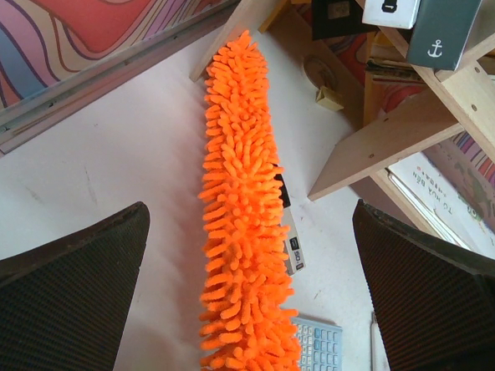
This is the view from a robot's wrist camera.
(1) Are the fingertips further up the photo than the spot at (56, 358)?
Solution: Yes.
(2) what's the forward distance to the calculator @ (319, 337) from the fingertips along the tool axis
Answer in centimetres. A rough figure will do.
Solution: Roughly 2 centimetres.
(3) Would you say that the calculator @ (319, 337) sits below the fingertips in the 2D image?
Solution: Yes.
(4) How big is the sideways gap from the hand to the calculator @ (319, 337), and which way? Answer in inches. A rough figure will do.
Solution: Just about 3 inches right.
